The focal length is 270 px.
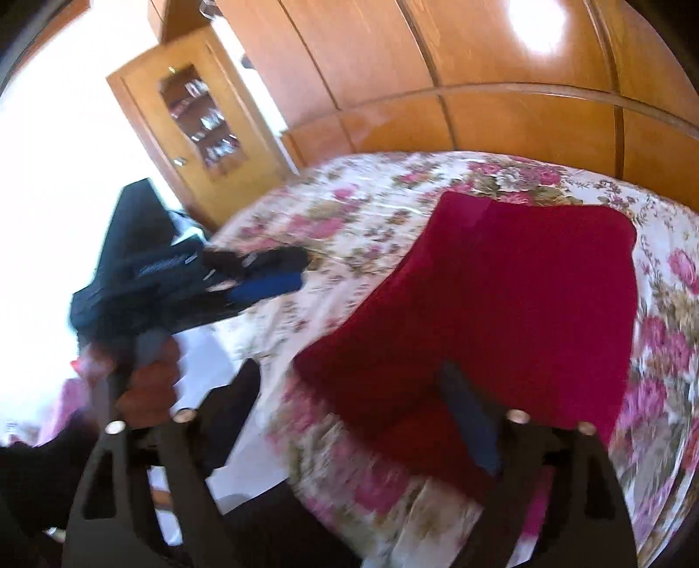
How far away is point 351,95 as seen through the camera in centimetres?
60.8

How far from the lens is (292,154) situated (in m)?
1.071

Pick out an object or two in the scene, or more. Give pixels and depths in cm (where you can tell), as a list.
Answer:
- glass door (197, 118)
- floral bedspread (350, 219): 44.5 cm
- dark red cloth (503, 306)

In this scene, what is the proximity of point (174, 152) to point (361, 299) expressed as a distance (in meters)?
2.151

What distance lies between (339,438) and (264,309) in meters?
0.224

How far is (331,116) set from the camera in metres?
0.730

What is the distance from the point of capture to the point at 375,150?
2.388ft

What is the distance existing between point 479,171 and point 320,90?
23.31 inches

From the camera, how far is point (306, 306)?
328 mm

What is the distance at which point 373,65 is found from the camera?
48.3 cm

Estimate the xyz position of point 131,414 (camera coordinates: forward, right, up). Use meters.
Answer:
(0.103, -0.122, -0.069)

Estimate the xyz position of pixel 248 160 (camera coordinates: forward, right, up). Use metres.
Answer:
(2.032, -0.873, 1.147)

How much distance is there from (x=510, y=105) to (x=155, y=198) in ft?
1.871

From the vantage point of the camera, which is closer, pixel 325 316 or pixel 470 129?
pixel 325 316

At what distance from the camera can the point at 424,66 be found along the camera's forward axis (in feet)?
1.336

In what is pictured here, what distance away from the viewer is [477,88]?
0.375 m

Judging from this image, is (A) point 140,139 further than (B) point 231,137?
No

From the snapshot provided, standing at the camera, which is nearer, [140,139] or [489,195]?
[489,195]
